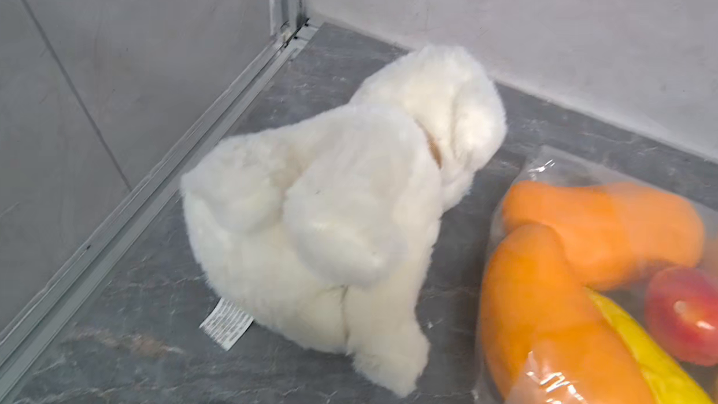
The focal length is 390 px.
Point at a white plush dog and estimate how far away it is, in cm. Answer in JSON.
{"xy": [333, 229], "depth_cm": 15.7}
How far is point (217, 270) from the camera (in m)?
0.214
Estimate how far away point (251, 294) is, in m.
0.220
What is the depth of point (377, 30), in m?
0.485
